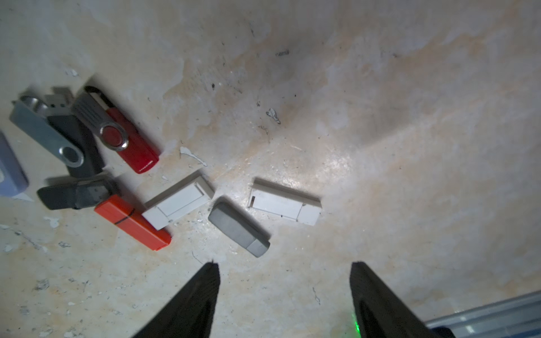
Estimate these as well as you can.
Measure the grey flash drive for me, longest side.
A: 2 centimeters
B: 1 centimeter
C: 3 centimeters
D: 6 centimeters
Answer: D
If I'm looking through this camera, how far away is the grey flash drive?
A: 33 centimeters
B: 7 centimeters
C: 3 centimeters
D: 15 centimeters
Answer: D
What would you say the width of the grey flash drive is?
A: 14 centimeters
B: 2 centimeters
C: 7 centimeters
D: 4 centimeters
Answer: B
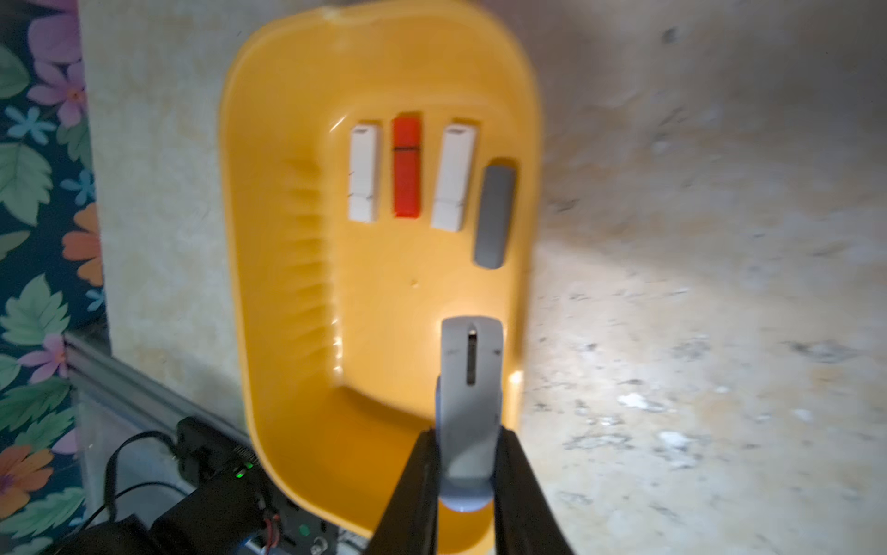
Measure the grey usb flash drive for me, longest side.
A: 5 centimeters
B: 10 centimeters
C: 21 centimeters
Answer: A
If I'm looking through this camera, how far away is the grey usb flash drive?
A: 18 centimeters
B: 8 centimeters
Answer: B
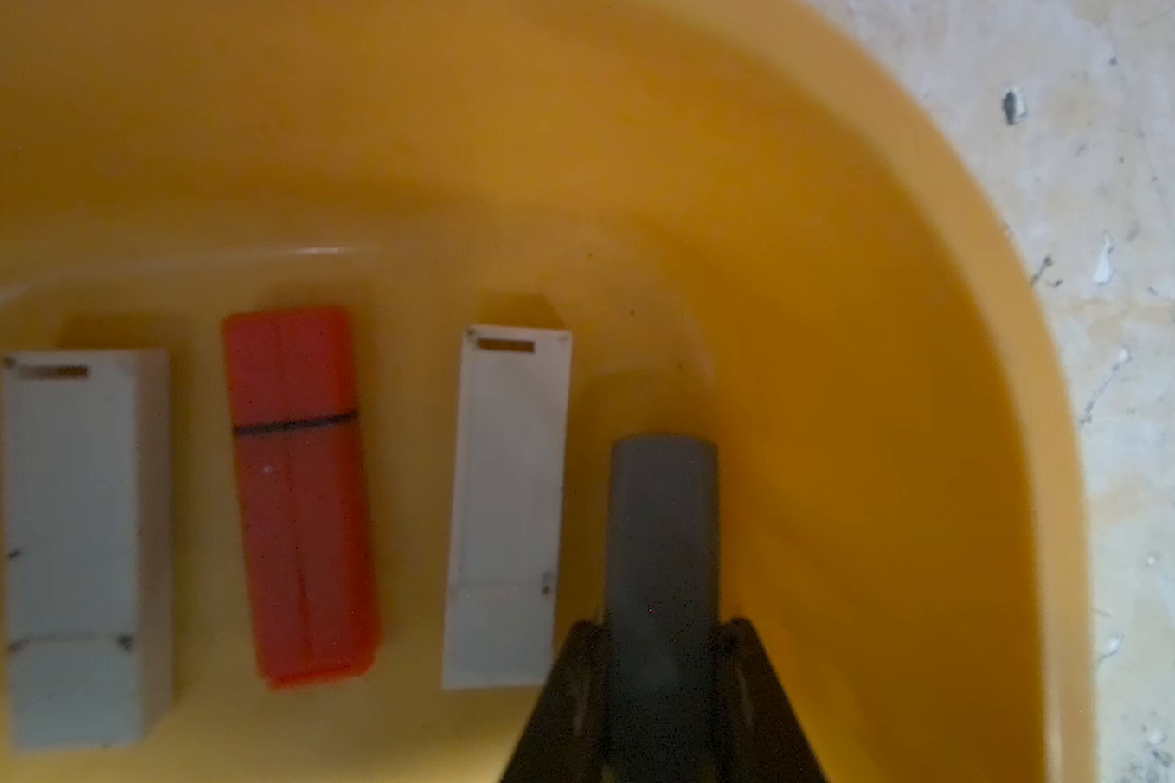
Measure the white drive located at (80, 543) for me, longest side.
A: 8 centimeters
B: 6 centimeters
C: 4 centimeters
D: 2 centimeters
Answer: B
If I'm looking through this camera, how far away is the orange drive located at (301, 498)?
A: 13 centimeters
B: 9 centimeters
Answer: B
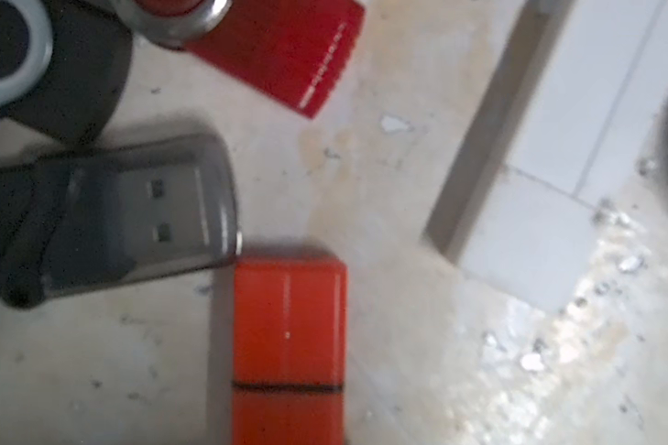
If I'm looking through this camera, how far away is the red swivel drive located at (252, 23)?
A: 8 centimeters
B: 4 centimeters
C: 15 centimeters
Answer: A
